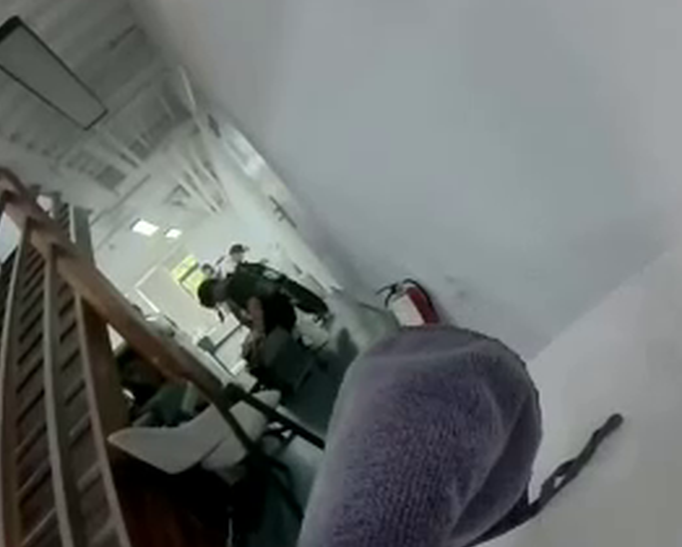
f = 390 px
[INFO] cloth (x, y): [396, 485]
